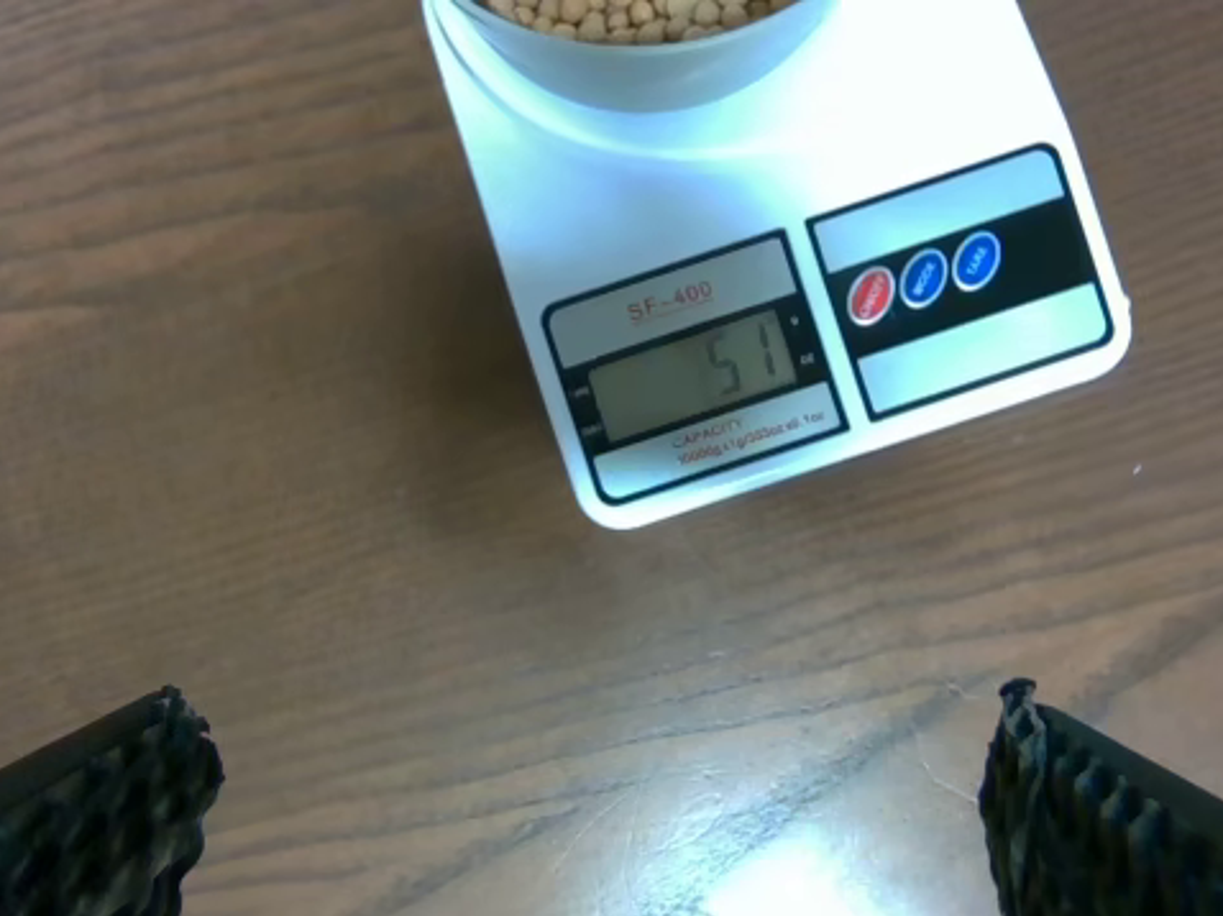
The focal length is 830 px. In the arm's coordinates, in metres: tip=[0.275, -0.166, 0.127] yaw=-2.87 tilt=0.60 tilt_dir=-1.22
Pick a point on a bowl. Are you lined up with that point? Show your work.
Bowl: pixel (635, 60)
Spot straight below the gripper: (624, 655)
Error right in the picture ≈ 0.003 m
Error up in the picture ≈ 0.128 m
Picture right, in the arm's axes = (cos(yaw), sin(yaw)) = (cos(-2.87), sin(-2.87)) = (-0.963, -0.268)
Picture up, in the arm's axes = (-sin(yaw), cos(yaw)) = (0.268, -0.963)
Move = error right × picture right + error up × picture up = 0.003 × (-0.963, -0.268) + 0.128 × (0.268, -0.963) = (0.031, -0.124) m
Goal = tip + move = (0.275, -0.166) + (0.031, -0.124) = (0.306, -0.290) m
Length of the move = √(0.031² + (-0.124)²) = 0.128 m
Lined up (within 0.02 m)? 0.128 ≥ 0.02, so no
